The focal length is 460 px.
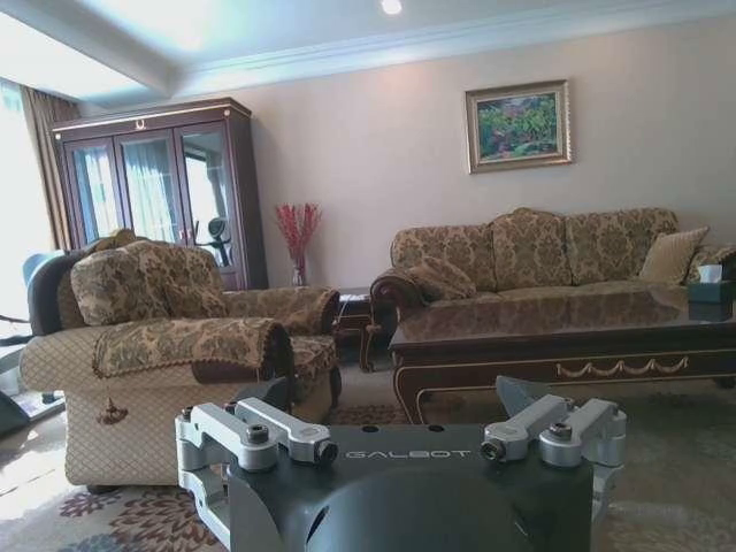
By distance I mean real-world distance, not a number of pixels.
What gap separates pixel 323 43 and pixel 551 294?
103.25 inches

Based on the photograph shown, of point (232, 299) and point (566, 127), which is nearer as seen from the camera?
point (232, 299)

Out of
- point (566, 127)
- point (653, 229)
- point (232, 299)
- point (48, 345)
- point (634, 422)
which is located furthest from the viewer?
point (566, 127)

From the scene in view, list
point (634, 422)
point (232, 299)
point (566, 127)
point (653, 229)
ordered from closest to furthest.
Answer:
point (634, 422) → point (232, 299) → point (653, 229) → point (566, 127)

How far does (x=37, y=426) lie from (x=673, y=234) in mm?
4257

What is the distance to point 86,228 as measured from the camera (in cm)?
370.0

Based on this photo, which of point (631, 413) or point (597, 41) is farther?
point (597, 41)

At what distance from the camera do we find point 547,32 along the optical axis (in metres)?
3.427

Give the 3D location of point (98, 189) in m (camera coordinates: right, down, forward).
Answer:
(-2.213, -0.766, 3.660)

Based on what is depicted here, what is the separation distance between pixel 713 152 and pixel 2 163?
17.313 feet

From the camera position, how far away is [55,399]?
115.59 inches

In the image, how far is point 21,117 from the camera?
3.492m

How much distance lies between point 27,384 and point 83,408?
24.5 cm

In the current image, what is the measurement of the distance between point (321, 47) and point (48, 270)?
2824mm

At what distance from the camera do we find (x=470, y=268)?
335.5 centimetres

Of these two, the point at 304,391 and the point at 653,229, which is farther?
the point at 653,229

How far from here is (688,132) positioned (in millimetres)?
3366

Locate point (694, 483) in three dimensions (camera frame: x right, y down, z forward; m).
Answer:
(1.082, 0.669, 1.500)

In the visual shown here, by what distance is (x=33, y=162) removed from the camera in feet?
11.520

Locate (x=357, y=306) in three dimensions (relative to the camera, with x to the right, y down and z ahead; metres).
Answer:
(-0.085, 0.155, 2.997)

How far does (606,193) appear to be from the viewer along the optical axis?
11.453 feet

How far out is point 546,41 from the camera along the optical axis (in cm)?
343.8

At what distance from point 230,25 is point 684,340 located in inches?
131.62
